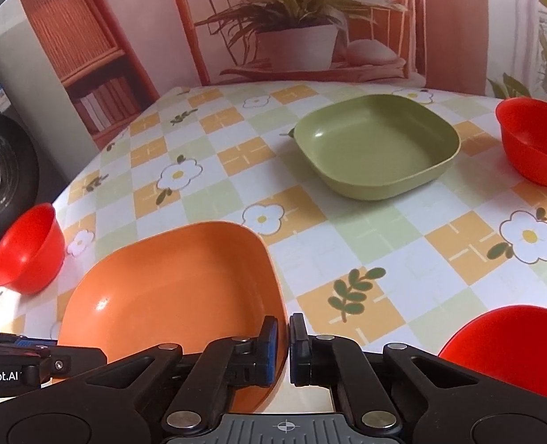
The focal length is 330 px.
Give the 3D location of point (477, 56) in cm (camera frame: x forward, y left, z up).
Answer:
(43.4, -34.1, 29.0)

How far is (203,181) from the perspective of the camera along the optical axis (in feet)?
1.18

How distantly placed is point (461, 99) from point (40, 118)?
1439 mm

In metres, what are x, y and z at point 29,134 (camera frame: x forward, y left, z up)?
(1.136, 1.073, 0.405)

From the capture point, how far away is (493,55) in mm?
419

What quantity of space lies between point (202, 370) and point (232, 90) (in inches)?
20.43

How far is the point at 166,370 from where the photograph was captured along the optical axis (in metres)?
0.08

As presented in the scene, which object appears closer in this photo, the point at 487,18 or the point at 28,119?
the point at 487,18

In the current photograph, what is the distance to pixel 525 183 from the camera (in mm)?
251

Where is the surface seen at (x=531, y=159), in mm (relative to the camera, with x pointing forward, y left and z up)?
(223, -225, 60)

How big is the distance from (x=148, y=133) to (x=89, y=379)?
0.48m

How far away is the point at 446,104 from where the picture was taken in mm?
369

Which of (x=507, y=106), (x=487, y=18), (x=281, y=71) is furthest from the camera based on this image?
(x=281, y=71)

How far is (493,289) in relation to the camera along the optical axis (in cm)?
19.7

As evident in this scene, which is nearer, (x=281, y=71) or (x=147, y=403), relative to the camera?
(x=147, y=403)

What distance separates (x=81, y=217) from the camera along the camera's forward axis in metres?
0.38

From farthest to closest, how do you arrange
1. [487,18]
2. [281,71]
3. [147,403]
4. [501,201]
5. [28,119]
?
[28,119]
[281,71]
[487,18]
[501,201]
[147,403]

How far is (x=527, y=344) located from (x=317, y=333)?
5.40 inches

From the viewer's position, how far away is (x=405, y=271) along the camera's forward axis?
22.8 cm

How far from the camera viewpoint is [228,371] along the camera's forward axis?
0.262ft

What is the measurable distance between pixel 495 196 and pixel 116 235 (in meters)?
0.38

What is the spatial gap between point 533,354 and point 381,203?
0.18 meters

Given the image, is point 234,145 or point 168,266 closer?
point 168,266
